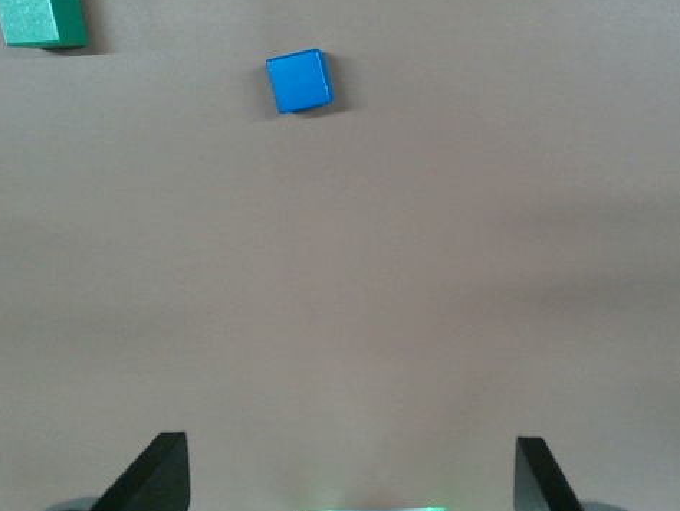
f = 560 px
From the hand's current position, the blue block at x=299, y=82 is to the left.
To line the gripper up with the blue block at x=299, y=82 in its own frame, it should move 0.073 m to the left and 0.169 m up.
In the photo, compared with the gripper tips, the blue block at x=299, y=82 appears higher.
